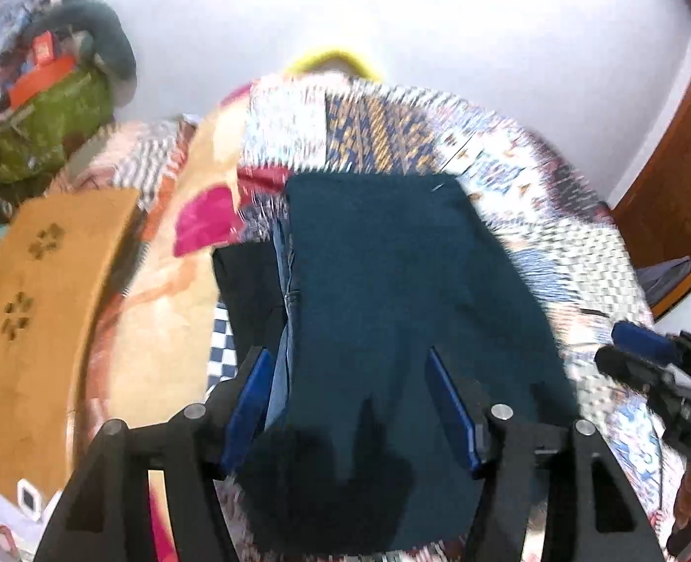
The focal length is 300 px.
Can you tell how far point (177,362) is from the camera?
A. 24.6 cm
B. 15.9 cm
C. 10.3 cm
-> A
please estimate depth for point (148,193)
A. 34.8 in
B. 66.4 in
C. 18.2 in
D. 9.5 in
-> C
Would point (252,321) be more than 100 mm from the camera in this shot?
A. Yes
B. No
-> A
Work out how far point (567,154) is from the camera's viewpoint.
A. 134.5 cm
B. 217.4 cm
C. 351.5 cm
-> A
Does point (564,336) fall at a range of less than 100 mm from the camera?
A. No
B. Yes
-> A
